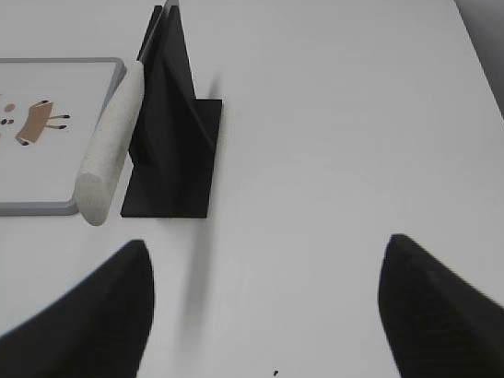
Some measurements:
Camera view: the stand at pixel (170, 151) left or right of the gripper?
Left.
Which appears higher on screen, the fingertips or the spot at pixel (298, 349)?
The fingertips.
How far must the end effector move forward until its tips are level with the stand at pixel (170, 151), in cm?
Around 27.0 cm.
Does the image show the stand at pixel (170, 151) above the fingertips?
Yes.
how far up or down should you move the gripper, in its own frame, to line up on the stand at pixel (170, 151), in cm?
Down: 6.7 cm.
